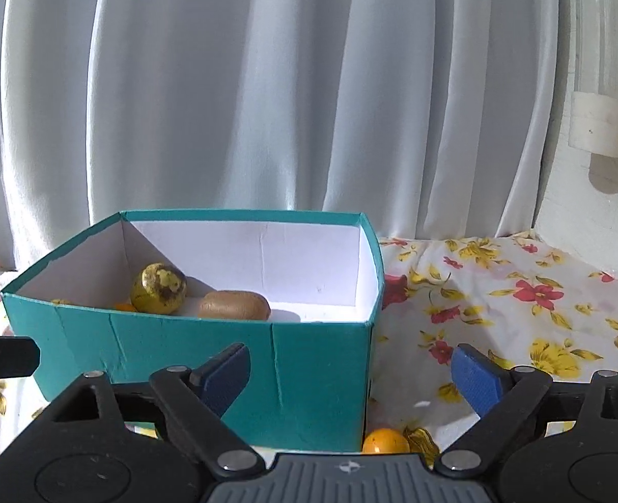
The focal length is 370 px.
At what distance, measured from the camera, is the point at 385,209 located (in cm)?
55.8

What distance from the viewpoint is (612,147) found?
13.81 inches

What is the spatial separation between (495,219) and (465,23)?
335mm

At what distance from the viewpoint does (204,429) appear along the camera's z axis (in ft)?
0.214

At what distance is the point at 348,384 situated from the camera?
8.10 inches

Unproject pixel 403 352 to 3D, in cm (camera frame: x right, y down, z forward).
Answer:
(8.5, 9.2, 33.2)

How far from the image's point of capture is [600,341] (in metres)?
0.315

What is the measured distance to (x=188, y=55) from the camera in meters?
0.428

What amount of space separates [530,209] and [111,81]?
0.688 m

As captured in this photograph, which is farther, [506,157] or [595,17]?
[506,157]

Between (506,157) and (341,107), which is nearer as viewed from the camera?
(341,107)

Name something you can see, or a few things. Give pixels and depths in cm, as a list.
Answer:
- white curtain [243, 68]: 45.1 cm

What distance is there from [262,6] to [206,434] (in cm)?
49.6

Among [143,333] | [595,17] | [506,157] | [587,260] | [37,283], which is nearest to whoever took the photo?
[143,333]

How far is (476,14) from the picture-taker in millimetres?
422

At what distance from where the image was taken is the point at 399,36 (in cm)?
43.5

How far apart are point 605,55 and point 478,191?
1.000 ft

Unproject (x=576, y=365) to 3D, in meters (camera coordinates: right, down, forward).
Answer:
(0.256, 0.111, 0.288)
